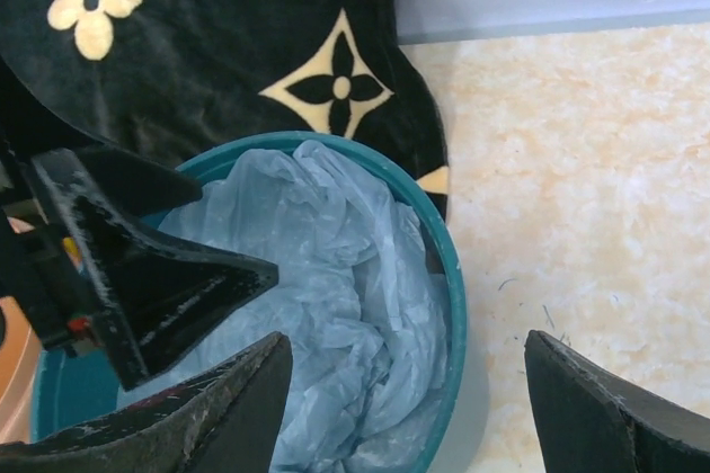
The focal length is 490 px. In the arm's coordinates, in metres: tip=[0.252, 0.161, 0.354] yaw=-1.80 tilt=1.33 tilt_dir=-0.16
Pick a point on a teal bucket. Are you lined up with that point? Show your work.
Teal bucket: at (77, 383)
Spot straight below the gripper: (513, 452)
Gap right in the picture ~ -0.225 m
Gap up in the picture ~ 0.018 m
Picture right, in the arm's axes = (cos(yaw), sin(yaw)) = (cos(-1.80), sin(-1.80)) = (-0.227, -0.974)
Picture up, in the arm's axes = (-sin(yaw), cos(yaw)) = (0.974, -0.227)
Move = gap right * picture right + gap up * picture up = -0.225 * (-0.227, -0.974) + 0.018 * (0.974, -0.227) = (0.069, 0.215) m
Target = tip + move = (0.252, 0.161) + (0.069, 0.215) = (0.321, 0.376) m
Length of the move = sqrt(0.069**2 + 0.215**2) = 0.226 m
Lined up (within 0.02 m)? 0.226 >= 0.02, so no
